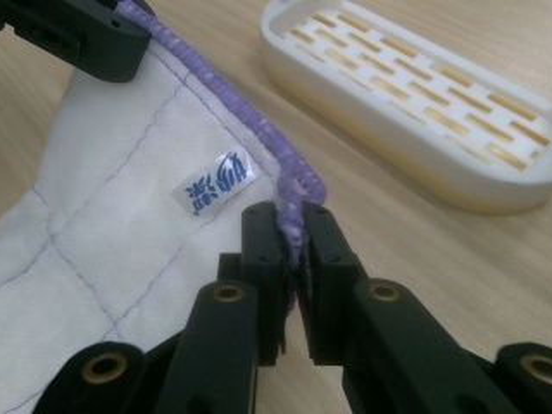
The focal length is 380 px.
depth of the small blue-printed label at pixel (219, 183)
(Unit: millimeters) around 111 mm
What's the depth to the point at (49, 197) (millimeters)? around 172 mm
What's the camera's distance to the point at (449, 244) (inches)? around 6.4 in
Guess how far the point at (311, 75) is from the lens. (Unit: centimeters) around 18.7 cm
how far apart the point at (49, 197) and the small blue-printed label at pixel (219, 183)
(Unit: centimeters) around 11.1 cm
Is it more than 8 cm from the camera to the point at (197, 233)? yes
